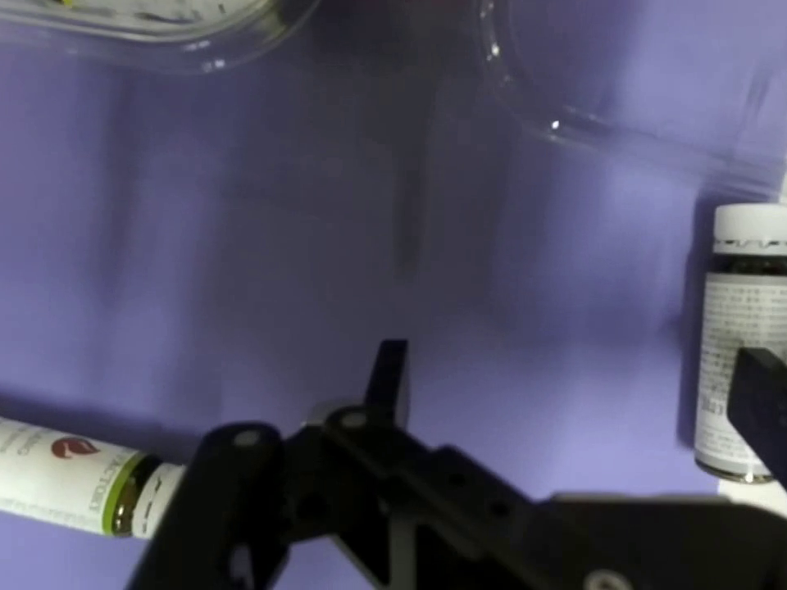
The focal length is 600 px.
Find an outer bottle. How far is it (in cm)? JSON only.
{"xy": [25, 469], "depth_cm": 16.5}
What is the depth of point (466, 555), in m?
0.081
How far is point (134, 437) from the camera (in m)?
0.187
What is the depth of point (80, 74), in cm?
17.8
